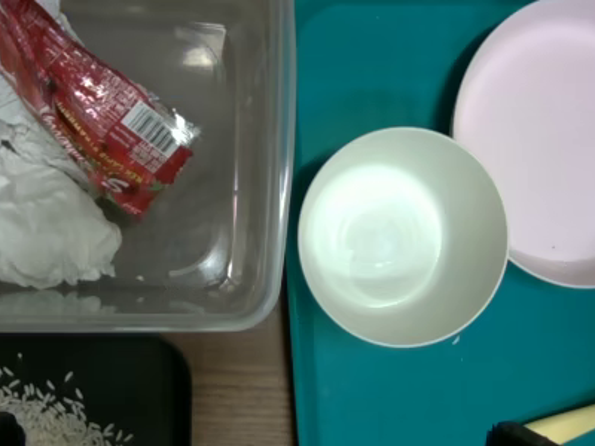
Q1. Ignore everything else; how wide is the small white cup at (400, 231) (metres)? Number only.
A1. 0.117

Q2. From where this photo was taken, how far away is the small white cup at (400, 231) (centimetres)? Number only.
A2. 30.5

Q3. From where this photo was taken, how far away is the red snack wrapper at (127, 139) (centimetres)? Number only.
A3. 26.1

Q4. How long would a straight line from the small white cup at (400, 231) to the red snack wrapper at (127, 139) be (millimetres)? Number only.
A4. 173

